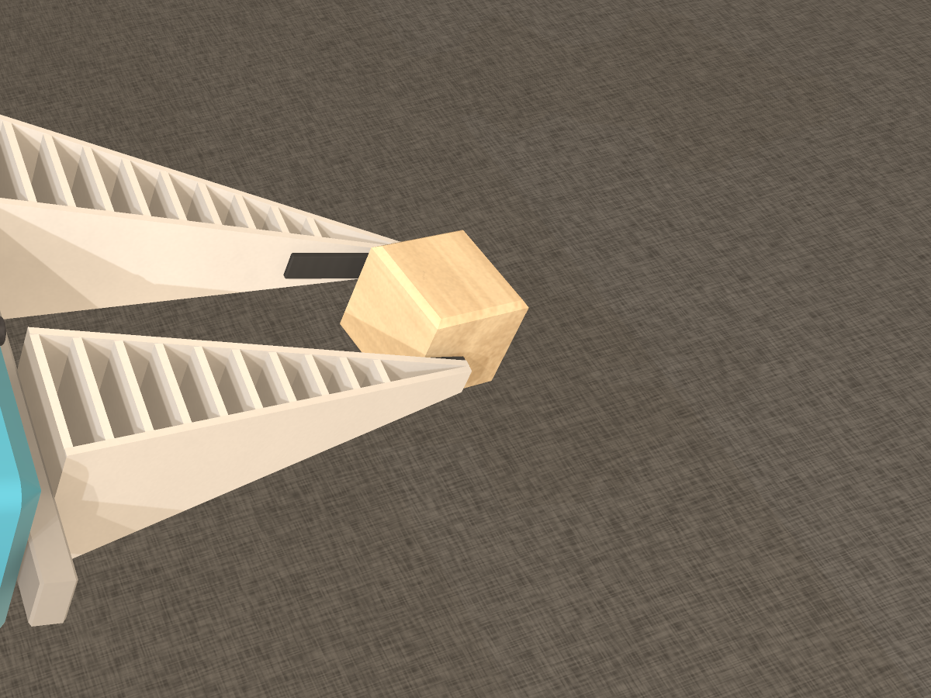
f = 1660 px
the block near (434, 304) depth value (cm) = 32.5
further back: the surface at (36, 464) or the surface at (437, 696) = surface at (437, 696)
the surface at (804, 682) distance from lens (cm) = 117.4
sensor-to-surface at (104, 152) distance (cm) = 32.4
